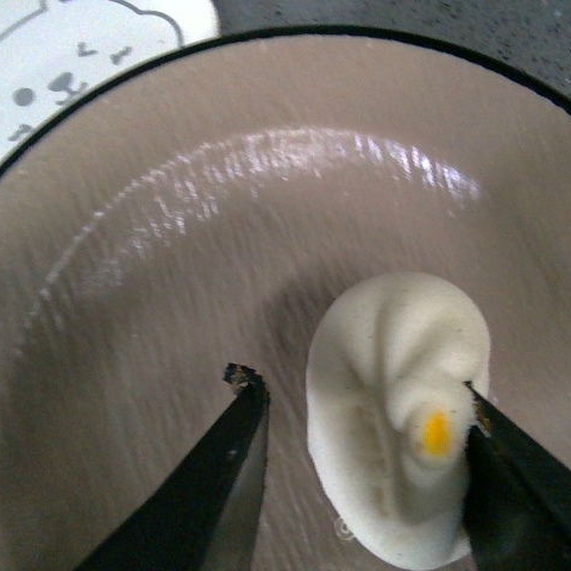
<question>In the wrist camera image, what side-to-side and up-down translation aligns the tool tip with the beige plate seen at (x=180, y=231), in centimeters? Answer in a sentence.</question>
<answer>To line the gripper up with the beige plate, it should move 4.9 cm left and 1.0 cm up.</answer>
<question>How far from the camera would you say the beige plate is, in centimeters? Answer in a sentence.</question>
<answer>The z-distance from the camera to the beige plate is 15.2 cm.</answer>
